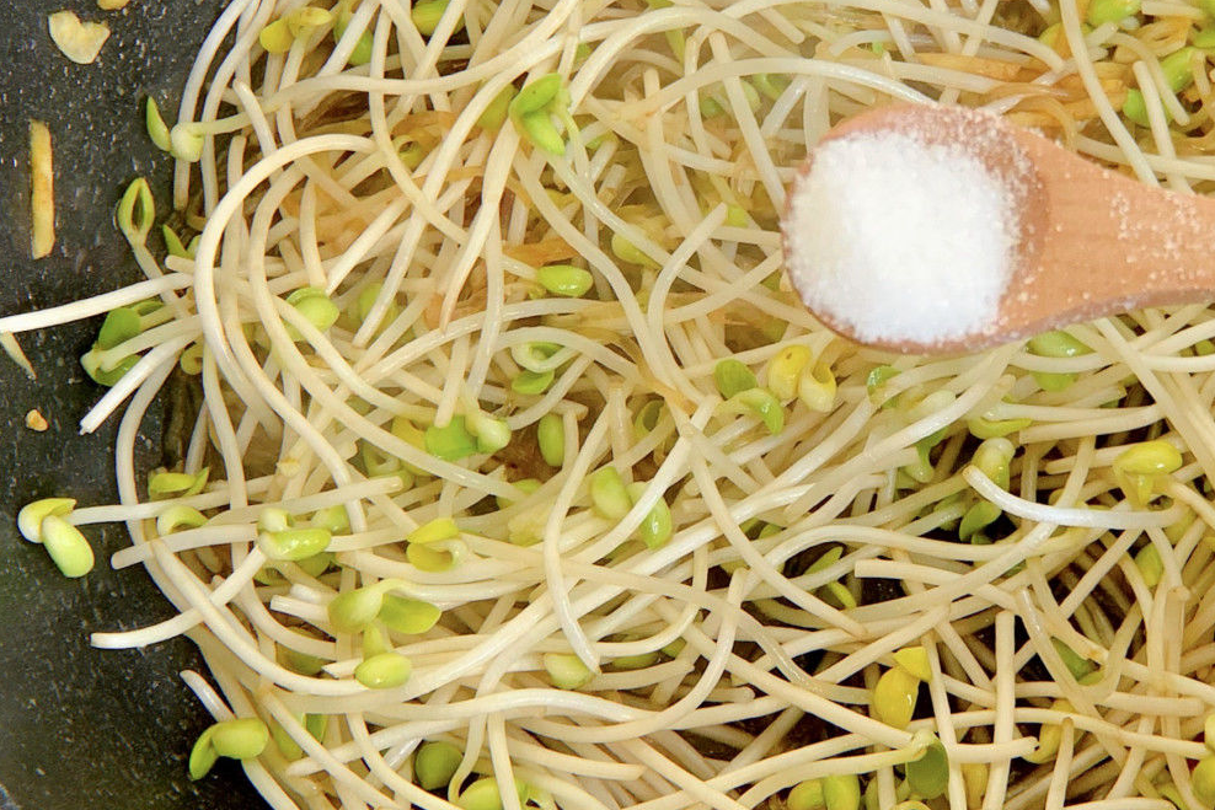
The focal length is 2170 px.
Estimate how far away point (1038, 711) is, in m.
0.303
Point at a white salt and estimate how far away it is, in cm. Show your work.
Position in the image: (899, 239)
Edge pixels: (791, 199), (1010, 278)
Apparent size = √((1010 − 791)² + (278 − 199)²) = 233 px
True size ≈ 2.9 cm
Distance from the camera = focal length × true size / apparent size = 2170 × 2.9 / 233 = 27.0 cm
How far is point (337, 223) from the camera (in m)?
0.331
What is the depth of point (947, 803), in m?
0.304
